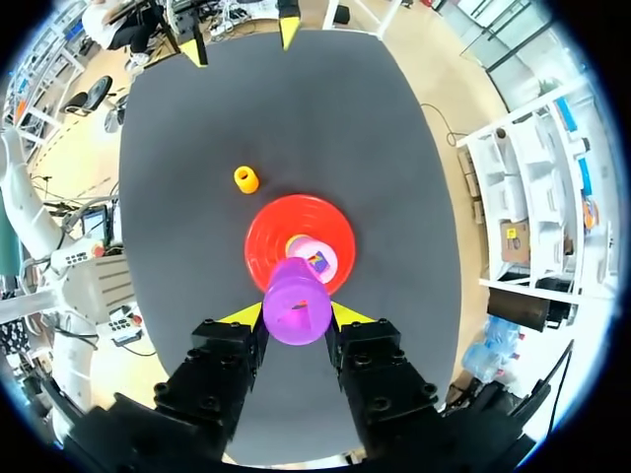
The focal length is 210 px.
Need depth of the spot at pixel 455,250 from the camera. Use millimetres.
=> 363mm
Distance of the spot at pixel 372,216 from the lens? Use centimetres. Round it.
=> 35cm
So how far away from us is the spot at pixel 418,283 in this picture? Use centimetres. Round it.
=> 35cm
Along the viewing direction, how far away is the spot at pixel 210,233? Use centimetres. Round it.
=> 32cm
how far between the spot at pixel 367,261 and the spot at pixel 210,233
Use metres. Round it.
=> 0.27m
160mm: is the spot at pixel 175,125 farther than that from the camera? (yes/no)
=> Yes
